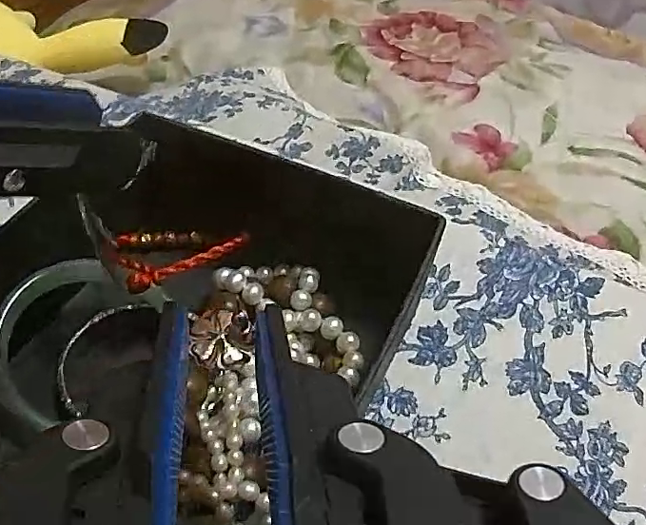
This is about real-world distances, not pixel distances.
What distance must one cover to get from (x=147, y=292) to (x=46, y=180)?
0.310ft

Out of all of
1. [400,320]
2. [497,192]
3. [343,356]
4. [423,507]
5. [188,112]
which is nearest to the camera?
[423,507]

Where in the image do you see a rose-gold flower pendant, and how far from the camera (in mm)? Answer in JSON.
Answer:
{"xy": [220, 334], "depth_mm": 192}

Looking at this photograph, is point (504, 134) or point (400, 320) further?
point (504, 134)

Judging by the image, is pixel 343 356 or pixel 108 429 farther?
pixel 343 356

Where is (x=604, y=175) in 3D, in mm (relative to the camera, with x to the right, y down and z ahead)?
(410, -109, 771)

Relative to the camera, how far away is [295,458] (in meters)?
0.081

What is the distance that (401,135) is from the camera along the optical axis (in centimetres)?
77.2

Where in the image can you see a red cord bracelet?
[177, 256]

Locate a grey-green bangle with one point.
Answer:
[34, 299]

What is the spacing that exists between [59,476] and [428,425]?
157 millimetres

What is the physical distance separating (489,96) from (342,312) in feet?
2.474

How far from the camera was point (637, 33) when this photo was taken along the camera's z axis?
1678 millimetres

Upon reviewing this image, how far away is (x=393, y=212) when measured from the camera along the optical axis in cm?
19.8

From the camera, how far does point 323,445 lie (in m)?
0.084

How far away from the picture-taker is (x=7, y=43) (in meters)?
0.553

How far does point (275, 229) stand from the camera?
225mm

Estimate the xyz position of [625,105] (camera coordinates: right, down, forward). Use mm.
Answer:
(544, -251, 910)

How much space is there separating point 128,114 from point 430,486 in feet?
0.966

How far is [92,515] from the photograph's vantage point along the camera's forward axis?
6.8cm

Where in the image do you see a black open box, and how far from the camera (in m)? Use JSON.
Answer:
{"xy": [320, 204], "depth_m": 0.210}
